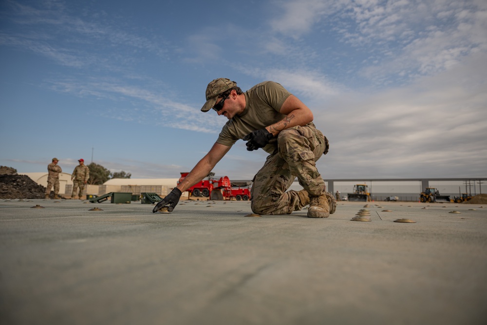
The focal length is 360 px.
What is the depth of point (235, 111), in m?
2.40
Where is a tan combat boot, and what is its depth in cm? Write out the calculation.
Pixel: (322, 205)
Opposite edges: (308, 213), (334, 199)
Size in pixels = √((334 - 308)² + (213 - 199)²) = 30 px
Physical size ≈ 18.6 cm
Depth = focal length × physical size / size in pixels = 360 × 18.6 / 30 = 223.2 cm
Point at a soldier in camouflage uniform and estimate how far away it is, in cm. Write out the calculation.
Pixel: (276, 139)
Opposite edges: (206, 88), (330, 212)
Size in pixels = √((330 - 206)² + (212 - 88)²) = 175 px
Physical size ≈ 114.9 cm
Depth = focal length × physical size / size in pixels = 360 × 114.9 / 175 = 236.4 cm
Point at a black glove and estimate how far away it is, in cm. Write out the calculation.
Pixel: (169, 200)
Opposite edges: (152, 212), (180, 191)
Size in pixels = √((180 - 152)² + (212 - 191)²) = 35 px
Physical size ≈ 21.7 cm
Depth = focal length × physical size / size in pixels = 360 × 21.7 / 35 = 223.2 cm
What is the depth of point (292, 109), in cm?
228.8
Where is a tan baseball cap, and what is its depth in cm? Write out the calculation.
Pixel: (216, 91)
Opposite edges: (201, 110), (227, 79)
Size in pixels = √((227 - 201)² + (110 - 79)²) = 40 px
Physical size ≈ 26.3 cm
Depth = focal length × physical size / size in pixels = 360 × 26.3 / 40 = 236.7 cm
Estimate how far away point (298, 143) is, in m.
2.19
